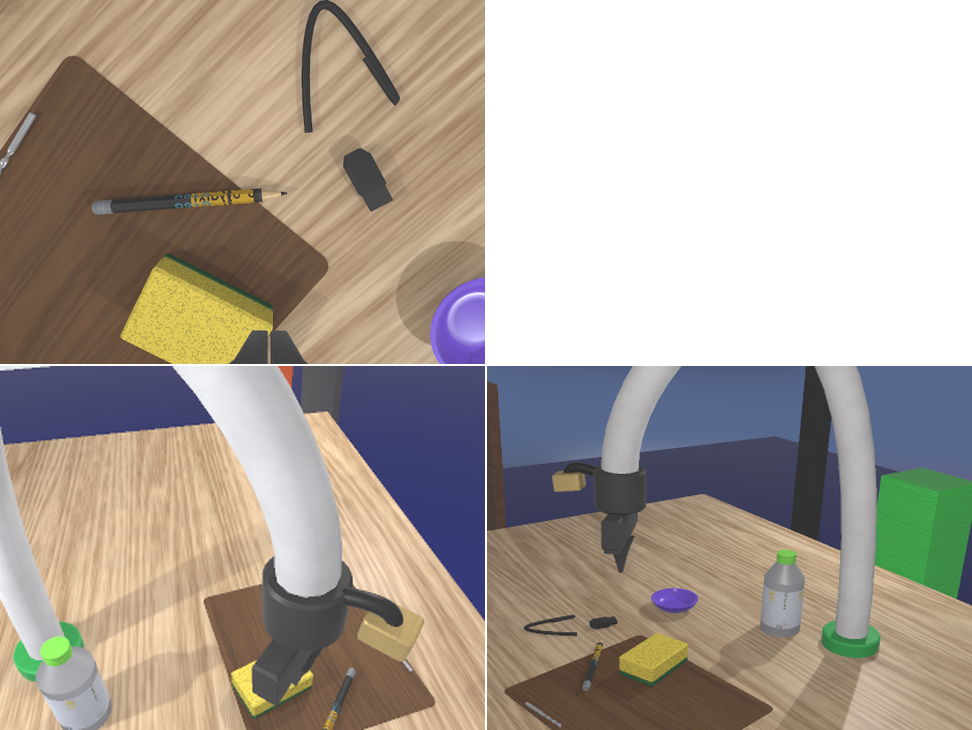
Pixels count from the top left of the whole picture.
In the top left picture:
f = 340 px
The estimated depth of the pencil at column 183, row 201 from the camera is 24 centimeters.
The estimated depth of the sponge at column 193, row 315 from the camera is 22 centimeters.
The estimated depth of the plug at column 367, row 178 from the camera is 22 centimeters.
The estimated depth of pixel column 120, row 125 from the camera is 24 centimeters.
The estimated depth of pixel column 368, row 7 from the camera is 22 centimeters.
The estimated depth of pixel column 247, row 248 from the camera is 25 centimeters.
